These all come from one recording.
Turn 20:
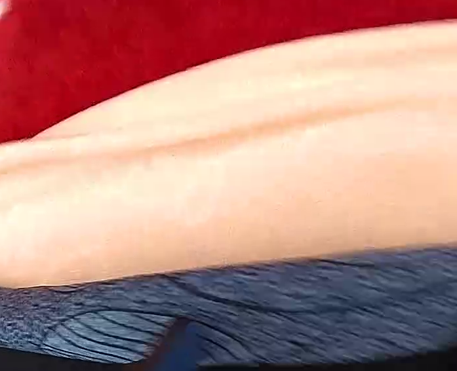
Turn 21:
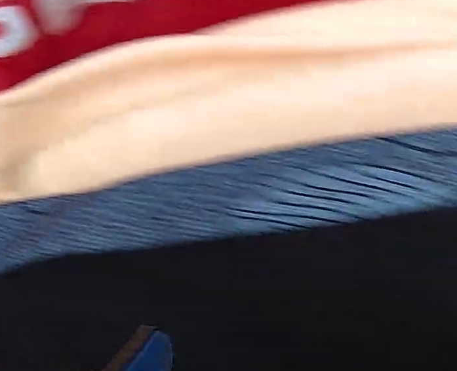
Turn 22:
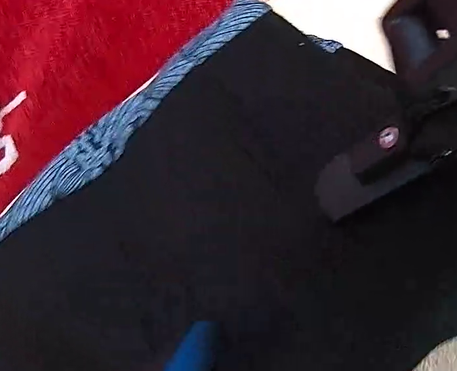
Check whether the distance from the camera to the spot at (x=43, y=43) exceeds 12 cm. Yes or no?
yes

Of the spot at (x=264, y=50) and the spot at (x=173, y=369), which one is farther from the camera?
spot at (x=264, y=50)

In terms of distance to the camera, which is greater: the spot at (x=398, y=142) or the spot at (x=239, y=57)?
spot at (x=239, y=57)

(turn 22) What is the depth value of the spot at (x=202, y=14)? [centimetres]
29.7

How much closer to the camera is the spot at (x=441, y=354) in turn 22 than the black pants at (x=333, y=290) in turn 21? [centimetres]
4.3

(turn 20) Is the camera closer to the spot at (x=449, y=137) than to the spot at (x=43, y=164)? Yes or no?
yes

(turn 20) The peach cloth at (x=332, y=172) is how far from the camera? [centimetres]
13.3

